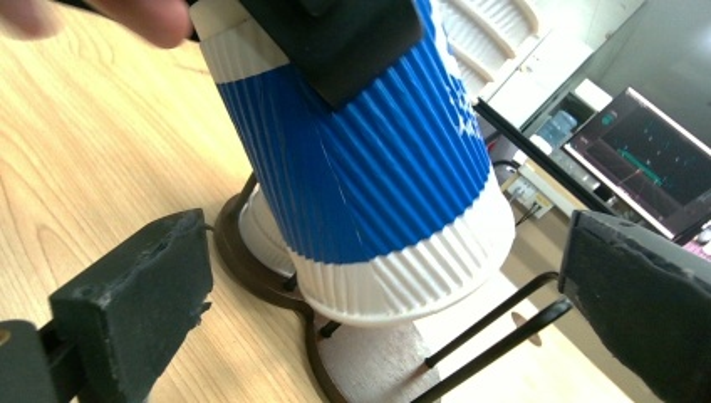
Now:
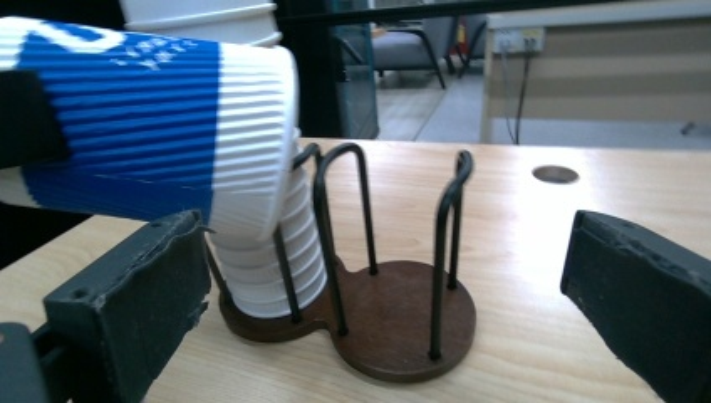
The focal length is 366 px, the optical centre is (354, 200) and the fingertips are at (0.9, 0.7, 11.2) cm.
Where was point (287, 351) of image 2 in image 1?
[259, 309]
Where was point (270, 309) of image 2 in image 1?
[268, 258]
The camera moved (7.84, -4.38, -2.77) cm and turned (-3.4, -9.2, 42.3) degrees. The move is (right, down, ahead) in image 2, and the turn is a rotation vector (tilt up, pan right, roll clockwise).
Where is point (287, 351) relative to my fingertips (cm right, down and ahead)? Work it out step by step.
In image 1: (259, 309)
Lens distortion: small
With the camera's turn undone = (259, 309) rotated by (3.4, 9.2, -42.3) degrees = (403, 300)
Shift in x = 403 − 287 = 116 px
Pixels from centre = 403 − 354 = 49 px
Depth = (focal length × move right − pixels from centre × move ahead) / shift = (366 × 7.84 − 49 × (-2.77)) / 116 = (2869.44 − (-135.73)) / 116 = 3005.17 / 116 = 25.9 cm
Right of the camera = (x − centre x) × depth / focal length = (287 − 354) × 25.9 / 366 = -4.7 cm
Down from the camera = (y − centre y) × depth / focal length = (351 − 200) × 25.9 / 366 = 10.7 cm
From the fingertips = (right, down, depth) − fingertips = (-4.7, 10.7, 25.9) − (0.9, 0.7, 11.2) = (-5.6, 10.0, 14.7) cm
Between the fingers? no
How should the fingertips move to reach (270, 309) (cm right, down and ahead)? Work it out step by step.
In image 1: (268, 258)
Lens distortion: small
With the camera's turn undone = (268, 258) rotated by (3.4, 9.2, -42.3) degrees = (376, 258)
Shift in x = 376 − 270 = 106 px
Pixels from centre = 376 − 354 = 22 px
Depth = (focal length × move right − pixels from centre × move ahead) / shift = (366 × 7.84 − 22 × (-2.77)) / 106 = (2869.44 − (-60.94)) / 106 = 2930.38 / 106 = 27.6 cm
Right of the camera = (x − centre x) × depth / focal length = (270 − 354) × 27.6 / 366 = -6.3 cm
Down from the camera = (y − centre y) × depth / focal length = (309 − 200) × 27.6 / 366 = 8.2 cm
From the fingertips = (right, down, depth) − fingertips = (-6.3, 8.2, 27.6) − (0.9, 0.7, 11.2) = (-7.2, 7.5, 16.4) cm
Between the fingers? no
